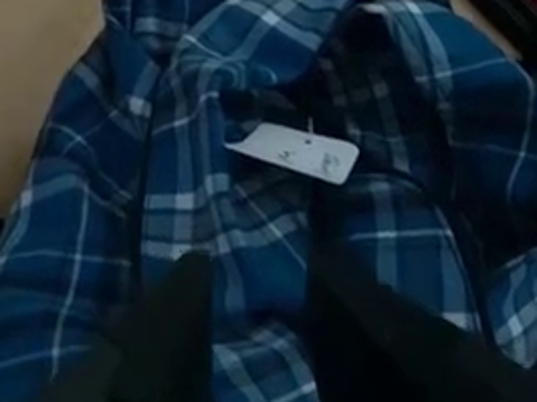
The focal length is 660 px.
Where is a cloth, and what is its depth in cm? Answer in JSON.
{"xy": [340, 49], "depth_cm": 25.6}
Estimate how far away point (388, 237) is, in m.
0.19
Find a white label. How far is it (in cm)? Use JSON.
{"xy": [311, 154], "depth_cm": 21.2}
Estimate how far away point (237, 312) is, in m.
0.18
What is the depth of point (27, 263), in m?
0.20
